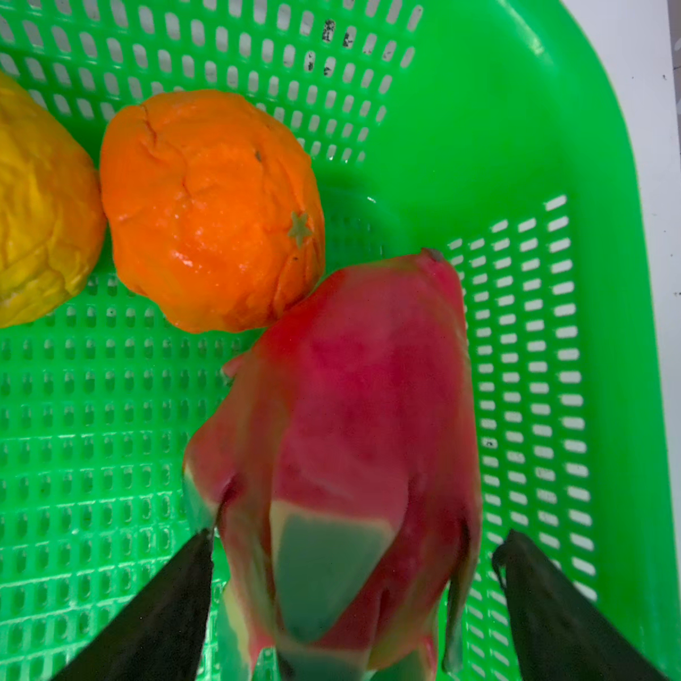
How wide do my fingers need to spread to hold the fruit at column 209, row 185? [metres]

Roughly 0.059 metres.

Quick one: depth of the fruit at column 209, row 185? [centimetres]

Roughly 10.1 centimetres.

